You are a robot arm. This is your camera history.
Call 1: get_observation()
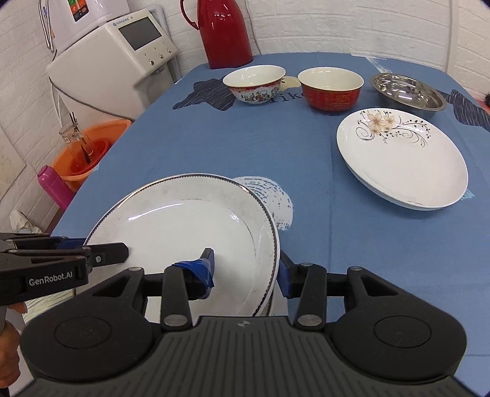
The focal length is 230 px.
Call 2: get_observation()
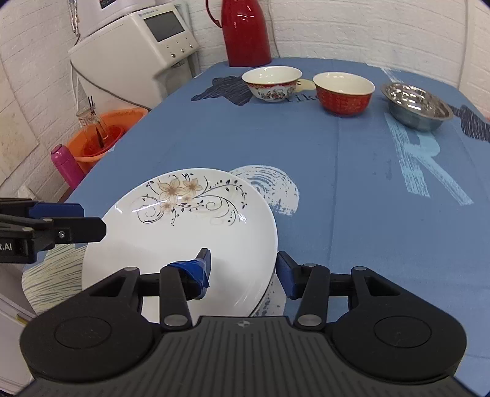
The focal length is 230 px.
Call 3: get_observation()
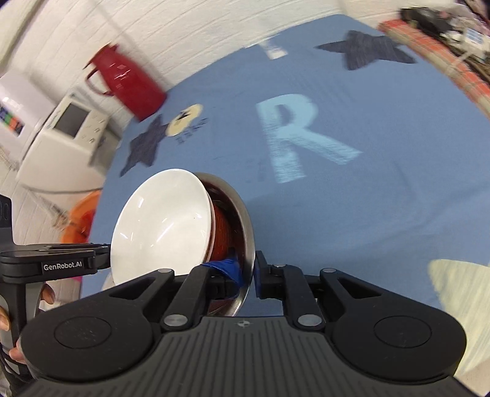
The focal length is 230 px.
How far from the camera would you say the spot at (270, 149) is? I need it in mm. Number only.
346
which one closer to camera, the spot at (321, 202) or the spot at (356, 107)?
spot at (321, 202)
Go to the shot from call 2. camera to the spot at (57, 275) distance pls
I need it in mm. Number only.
219
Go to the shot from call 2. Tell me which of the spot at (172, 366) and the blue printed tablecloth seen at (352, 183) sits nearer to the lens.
spot at (172, 366)
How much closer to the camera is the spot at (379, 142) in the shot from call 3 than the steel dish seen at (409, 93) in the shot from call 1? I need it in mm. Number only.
44
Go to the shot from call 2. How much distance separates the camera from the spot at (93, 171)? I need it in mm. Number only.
361
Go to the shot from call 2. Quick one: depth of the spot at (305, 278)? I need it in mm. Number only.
94
